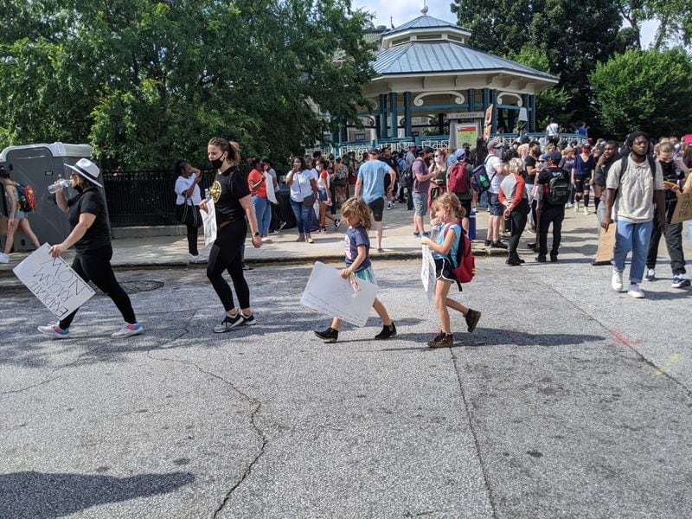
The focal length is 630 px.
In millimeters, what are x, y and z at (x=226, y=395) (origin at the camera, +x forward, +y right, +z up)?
(4488, -851, -967)

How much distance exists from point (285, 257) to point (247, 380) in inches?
232

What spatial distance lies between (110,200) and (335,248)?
6.00 metres

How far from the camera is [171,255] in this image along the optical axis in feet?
37.0

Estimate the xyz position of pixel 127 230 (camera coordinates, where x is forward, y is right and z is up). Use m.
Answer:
(14.09, -4.87, 0.65)

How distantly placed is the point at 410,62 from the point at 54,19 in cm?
1526

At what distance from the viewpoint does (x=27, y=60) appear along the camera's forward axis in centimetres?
1391

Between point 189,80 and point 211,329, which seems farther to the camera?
point 189,80

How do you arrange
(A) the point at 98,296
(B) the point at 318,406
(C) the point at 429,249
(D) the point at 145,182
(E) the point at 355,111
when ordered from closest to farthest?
1. (B) the point at 318,406
2. (C) the point at 429,249
3. (A) the point at 98,296
4. (D) the point at 145,182
5. (E) the point at 355,111

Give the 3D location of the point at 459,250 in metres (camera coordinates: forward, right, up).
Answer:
(5.36, 0.97, 0.08)

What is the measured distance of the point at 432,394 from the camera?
438 cm

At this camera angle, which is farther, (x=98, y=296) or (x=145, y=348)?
(x=98, y=296)

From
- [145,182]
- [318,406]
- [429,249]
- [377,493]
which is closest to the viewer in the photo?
[377,493]

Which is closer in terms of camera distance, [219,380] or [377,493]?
[377,493]

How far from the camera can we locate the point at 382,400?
170 inches

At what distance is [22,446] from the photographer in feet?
12.4

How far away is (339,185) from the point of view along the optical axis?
691 inches

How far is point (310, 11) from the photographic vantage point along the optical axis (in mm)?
18547

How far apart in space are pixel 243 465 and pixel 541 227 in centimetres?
736

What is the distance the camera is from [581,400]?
4223 millimetres

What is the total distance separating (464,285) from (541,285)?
984mm

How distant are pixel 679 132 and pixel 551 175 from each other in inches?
1439

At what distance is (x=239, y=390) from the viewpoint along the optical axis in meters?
4.58
